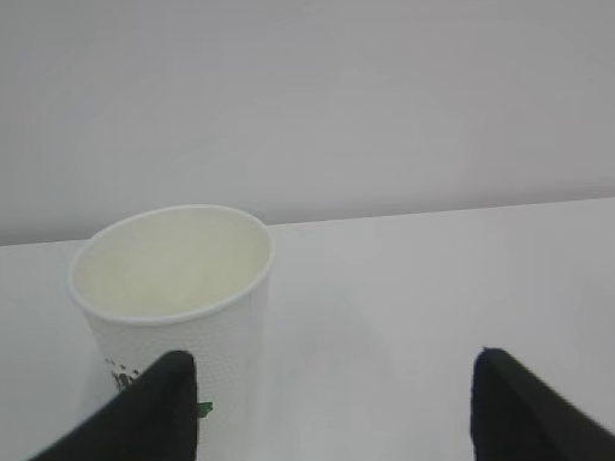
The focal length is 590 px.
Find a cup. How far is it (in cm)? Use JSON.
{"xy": [173, 279], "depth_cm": 30.1}
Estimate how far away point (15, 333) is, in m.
0.383
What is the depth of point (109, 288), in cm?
26.8
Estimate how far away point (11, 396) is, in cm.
33.6
